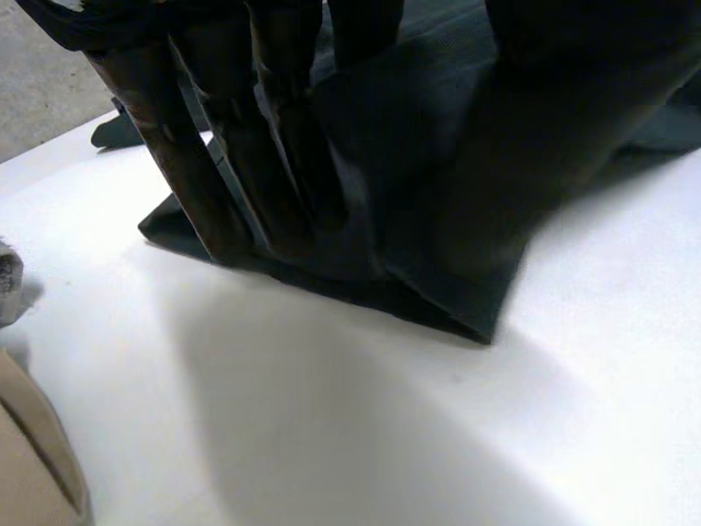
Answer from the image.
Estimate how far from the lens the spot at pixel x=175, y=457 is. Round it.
Approx. 7 in
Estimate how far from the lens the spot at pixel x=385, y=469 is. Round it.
Approx. 6 in
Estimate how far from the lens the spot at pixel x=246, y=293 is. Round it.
Approx. 9 in
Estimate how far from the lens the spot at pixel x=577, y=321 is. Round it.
Approx. 7 in
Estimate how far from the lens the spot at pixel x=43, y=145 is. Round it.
Approx. 19 in
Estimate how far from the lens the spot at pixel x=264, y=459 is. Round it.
Approx. 6 in
